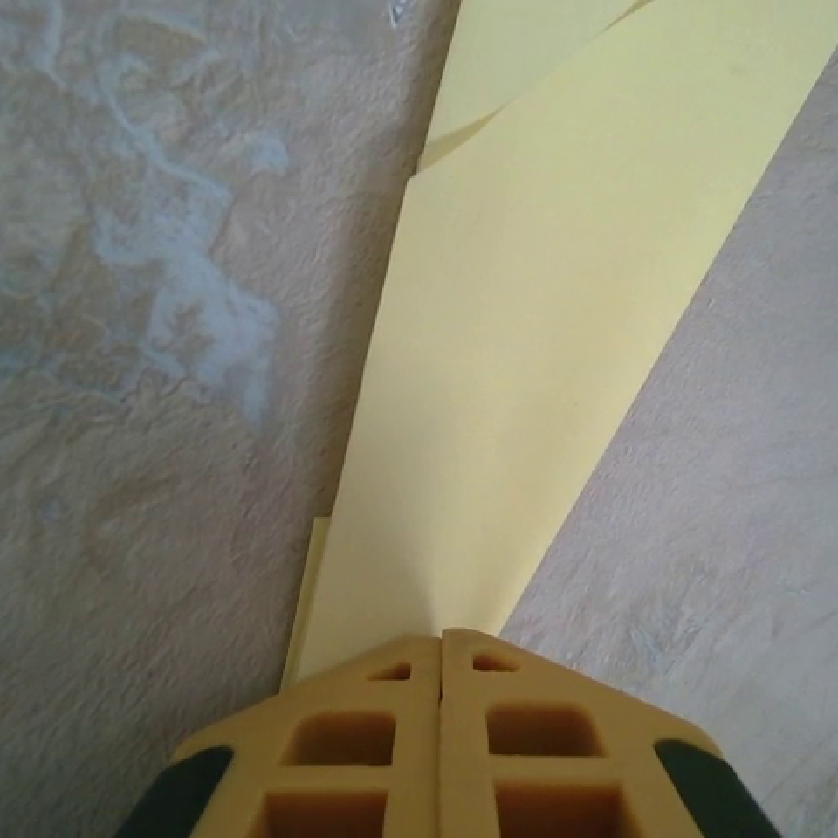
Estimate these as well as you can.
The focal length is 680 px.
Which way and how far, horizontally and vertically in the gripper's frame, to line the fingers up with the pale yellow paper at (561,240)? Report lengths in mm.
right 17 mm, up 53 mm

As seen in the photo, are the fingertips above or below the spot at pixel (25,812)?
above

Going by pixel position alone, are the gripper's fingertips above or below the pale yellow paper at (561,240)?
below

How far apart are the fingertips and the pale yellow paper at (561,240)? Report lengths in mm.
roughly 60 mm

